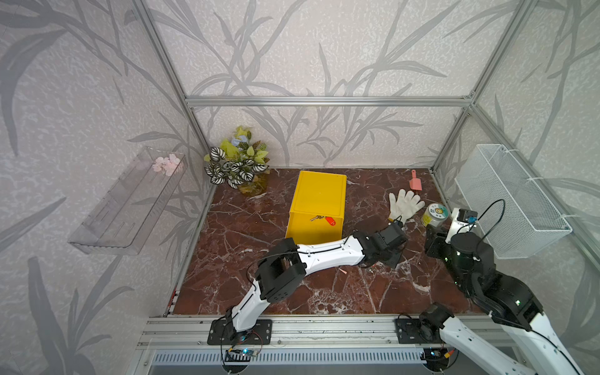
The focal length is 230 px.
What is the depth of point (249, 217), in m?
1.037
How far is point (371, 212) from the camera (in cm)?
106.2
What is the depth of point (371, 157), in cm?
122.8
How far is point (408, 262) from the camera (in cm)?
90.7
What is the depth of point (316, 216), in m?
0.850
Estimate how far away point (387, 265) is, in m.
0.734
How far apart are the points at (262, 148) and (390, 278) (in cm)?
73.8
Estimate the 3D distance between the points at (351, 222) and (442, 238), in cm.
48.3
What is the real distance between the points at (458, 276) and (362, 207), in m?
0.601
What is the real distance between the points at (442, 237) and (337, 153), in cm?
73.8
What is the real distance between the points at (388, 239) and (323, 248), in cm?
20.8
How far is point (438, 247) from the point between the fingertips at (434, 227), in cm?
10.4
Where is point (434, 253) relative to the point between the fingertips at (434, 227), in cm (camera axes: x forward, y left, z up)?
-8.1, 4.2, -5.3
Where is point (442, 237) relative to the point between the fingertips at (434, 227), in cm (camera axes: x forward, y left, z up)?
-10.1, 3.2, -0.6
